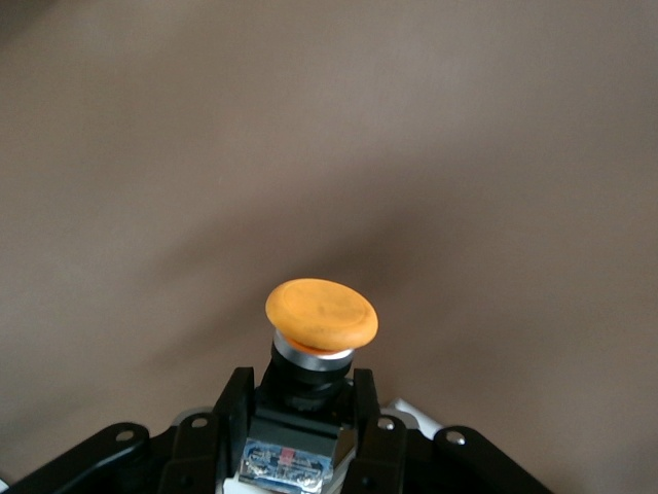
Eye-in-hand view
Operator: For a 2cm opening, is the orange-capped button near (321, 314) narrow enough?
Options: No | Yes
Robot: No
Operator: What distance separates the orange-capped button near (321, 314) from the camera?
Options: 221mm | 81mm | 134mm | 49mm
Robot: 134mm
